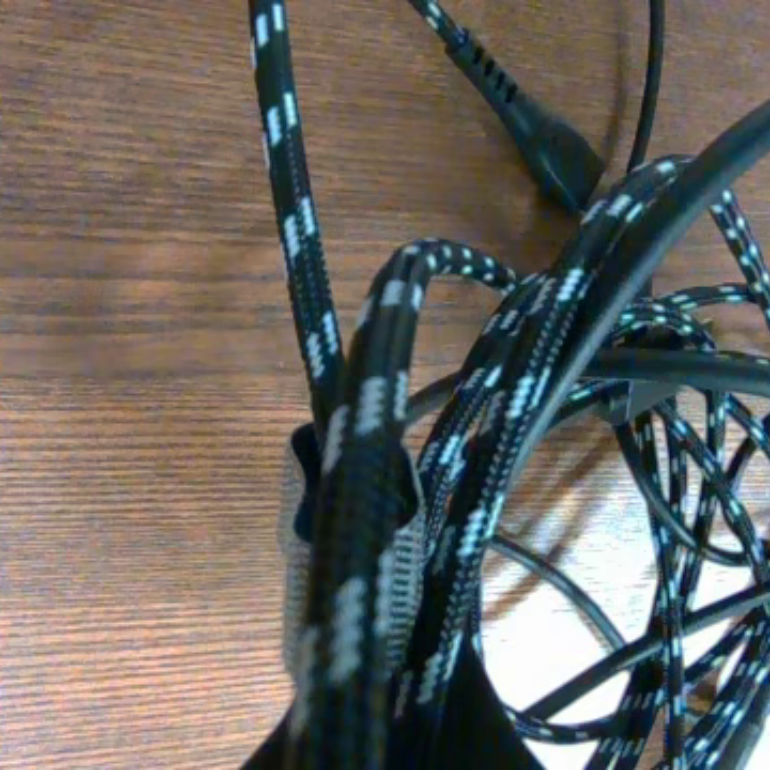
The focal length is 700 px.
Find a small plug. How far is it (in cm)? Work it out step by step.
Location: (563, 159)
Opposite edges: (447, 49), (591, 193)
Apparent size = sqrt((591 - 447)^2 + (193 - 49)^2) = 204 px
True size ≈ 5.0 cm
Distance = focal length * true size / apparent size = 700 * 5.0 / 204 = 17.2 cm
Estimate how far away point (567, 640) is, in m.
0.20
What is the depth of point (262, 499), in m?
0.16
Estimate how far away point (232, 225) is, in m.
0.15
